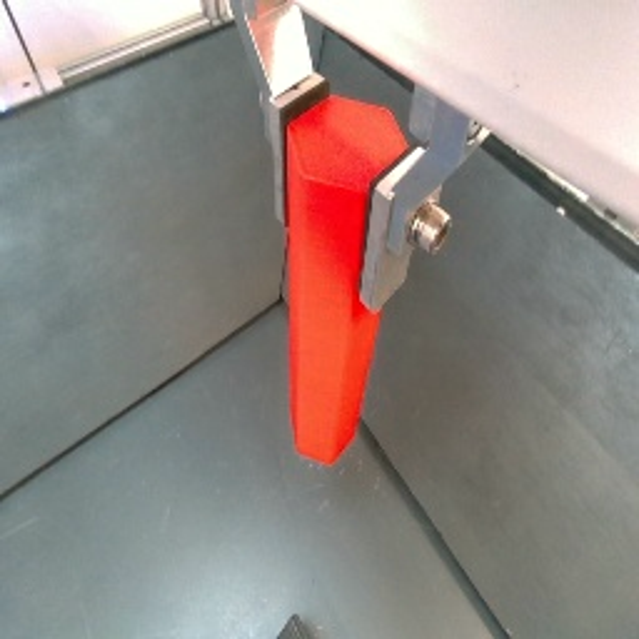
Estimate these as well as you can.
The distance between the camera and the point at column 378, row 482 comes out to 34 cm.
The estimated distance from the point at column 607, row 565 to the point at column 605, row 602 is 2 cm.
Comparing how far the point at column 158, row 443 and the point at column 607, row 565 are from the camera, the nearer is the point at column 607, row 565.
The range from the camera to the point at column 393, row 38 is 8 cm.
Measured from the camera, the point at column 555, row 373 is 27 cm away.
